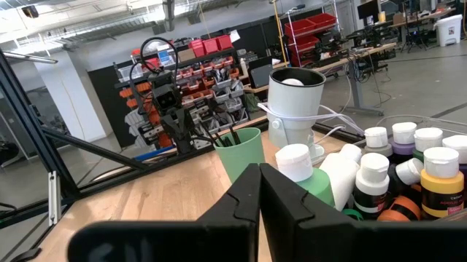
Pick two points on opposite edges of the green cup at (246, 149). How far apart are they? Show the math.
True size: about 7.4 cm
Opposite edges: (222, 161), (261, 143)
Size in pixels = sqrt((261 - 222)^2 + (161 - 143)^2) = 43 px
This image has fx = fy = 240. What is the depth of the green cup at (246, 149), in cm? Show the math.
Depth = focal length * true size / size in pixels = 240 * 7.4 / 43 = 41.3 cm
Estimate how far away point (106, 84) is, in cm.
353.3
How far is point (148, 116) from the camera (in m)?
2.39
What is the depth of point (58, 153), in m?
0.67
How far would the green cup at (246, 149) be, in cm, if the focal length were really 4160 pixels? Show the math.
Depth = focal length * true size / size in pixels = 4160 * 7.4 / 43 = 715.9 cm
